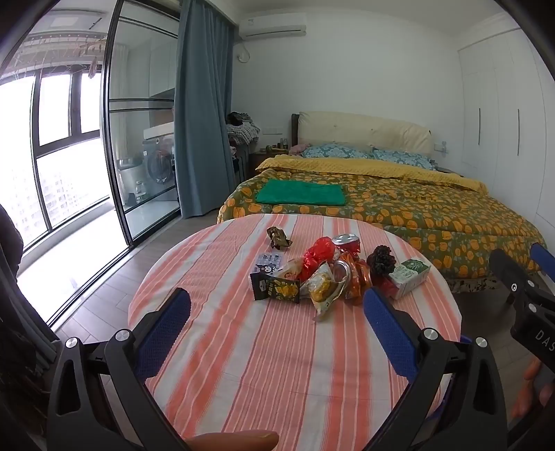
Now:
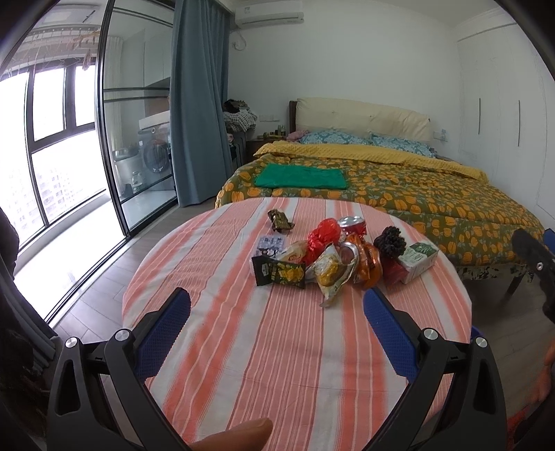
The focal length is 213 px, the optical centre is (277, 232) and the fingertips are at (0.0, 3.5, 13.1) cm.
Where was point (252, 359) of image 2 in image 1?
[249, 367]
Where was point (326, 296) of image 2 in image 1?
[319, 311]
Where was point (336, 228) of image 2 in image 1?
[330, 247]
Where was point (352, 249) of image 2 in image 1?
[344, 267]
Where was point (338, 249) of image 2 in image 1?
[332, 266]
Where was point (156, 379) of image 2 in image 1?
[159, 382]
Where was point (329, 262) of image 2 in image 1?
[321, 280]
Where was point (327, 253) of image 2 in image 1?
[321, 271]
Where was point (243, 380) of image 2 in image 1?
[240, 385]
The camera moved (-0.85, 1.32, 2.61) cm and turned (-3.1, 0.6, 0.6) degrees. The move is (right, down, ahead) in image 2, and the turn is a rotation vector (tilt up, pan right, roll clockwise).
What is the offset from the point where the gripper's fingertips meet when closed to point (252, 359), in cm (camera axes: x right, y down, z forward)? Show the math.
Same point in image 1: (249, 367)
Lens distortion: too large to triangulate
Depth by eye ≈ 22.3 cm
Right of the camera ≈ -2.9 cm
Down from the camera ≈ 15.4 cm
From the fingertips = (right, down, depth) - fingertips = (-2.9, 15.4, 22.3) - (0.0, 3.5, 13.1) = (-2.9, 11.9, 9.2) cm
Would the fingertips close on that exact spot? no
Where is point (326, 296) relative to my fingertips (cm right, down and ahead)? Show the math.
Same point in image 1: (319, 311)
Lens distortion: small
Corrected for the turn = (319, 311) rotated by (3.1, -0.6, -0.6) degrees = (317, 298)
Disparity in x = 317 - 326 = -9 px, too small to triangulate
Depth by eye ≈ 29.2 cm
Right of the camera ≈ 7.2 cm
Down from the camera ≈ 9.2 cm
From the fingertips = (right, down, depth) - fingertips = (7.2, 9.2, 29.2) - (0.0, 3.5, 13.1) = (7.2, 5.7, 16.1) cm
Would the fingertips close on that exact spot? no
